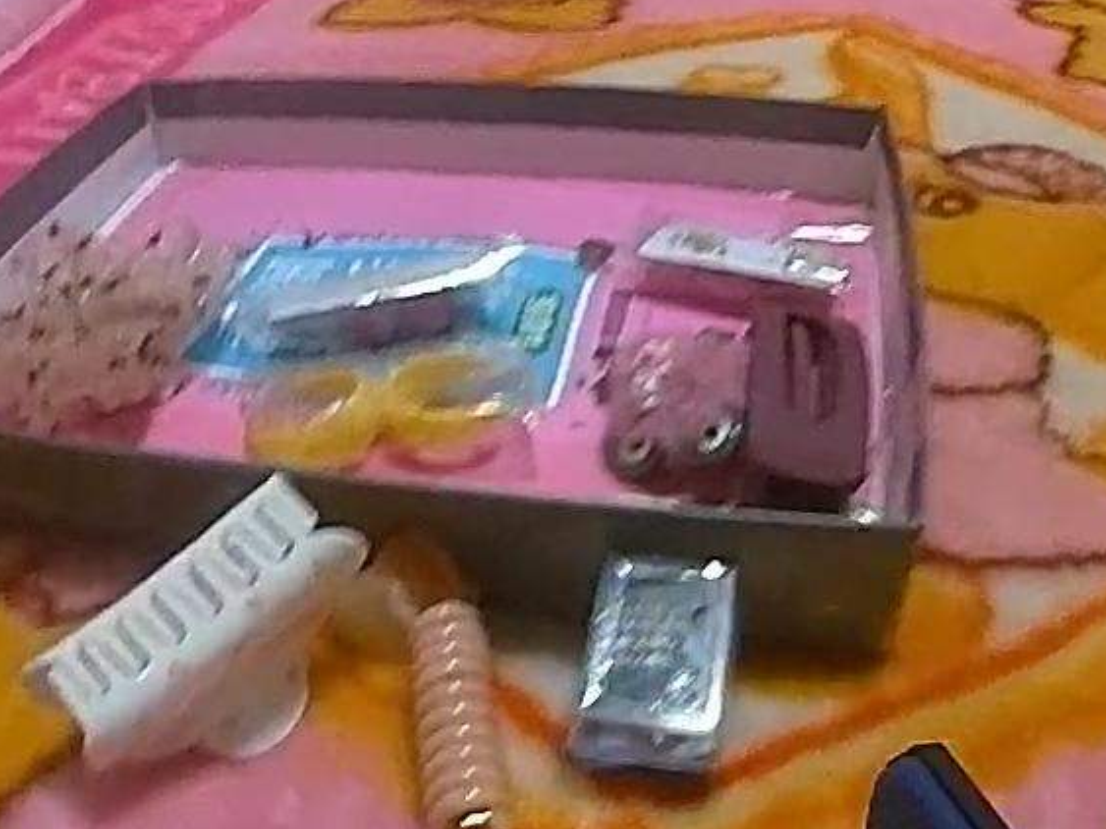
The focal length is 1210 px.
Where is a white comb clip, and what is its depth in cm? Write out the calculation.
Position in the image: (197, 655)
Endpoints: (86, 753), (365, 542)
Size in the image = sqrt((365 - 86)^2 + (753 - 542)^2) = 350 px
Physical size: about 7.3 cm
Depth = focal length * physical size / size in the image = 1210 * 7.3 / 350 = 25.2 cm
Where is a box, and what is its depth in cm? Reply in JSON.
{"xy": [492, 148], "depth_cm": 45.9}
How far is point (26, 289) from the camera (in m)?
0.382
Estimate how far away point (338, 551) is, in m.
0.252
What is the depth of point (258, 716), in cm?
26.2
